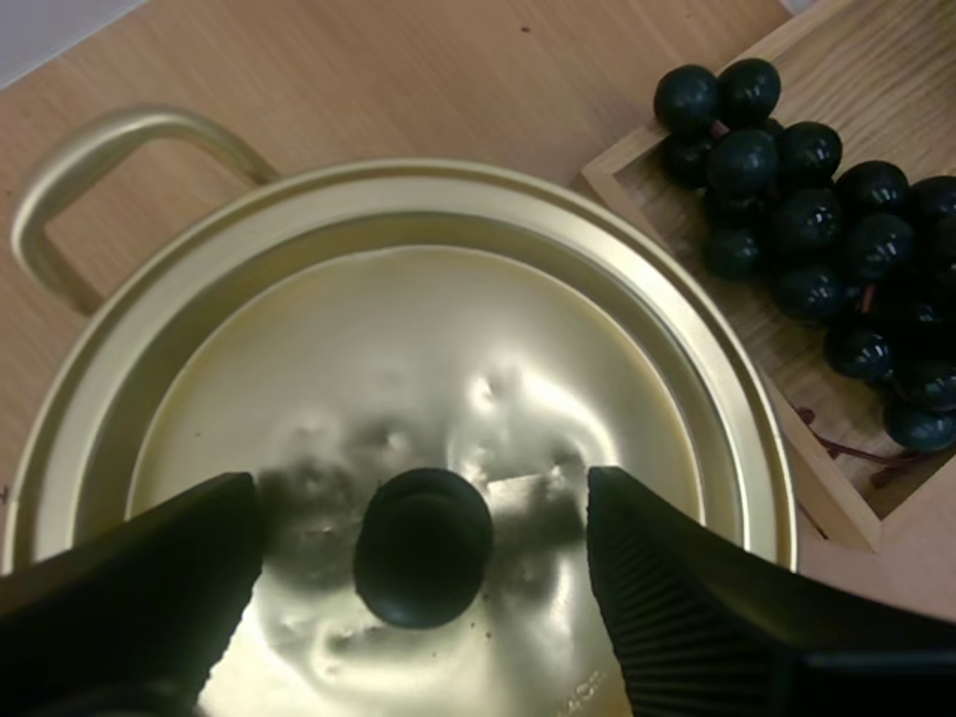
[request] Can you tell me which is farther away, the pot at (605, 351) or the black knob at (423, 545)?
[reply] pot
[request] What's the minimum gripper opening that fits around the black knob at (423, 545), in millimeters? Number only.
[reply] 23
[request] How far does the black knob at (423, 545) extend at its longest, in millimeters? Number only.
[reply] 33
